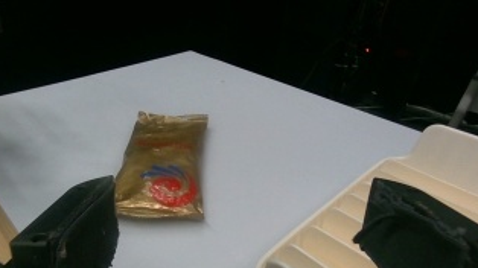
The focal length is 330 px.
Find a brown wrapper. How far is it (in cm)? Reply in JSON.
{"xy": [159, 192], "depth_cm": 31.5}
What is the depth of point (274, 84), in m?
0.600
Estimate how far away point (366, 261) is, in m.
0.203
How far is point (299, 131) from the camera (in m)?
0.461
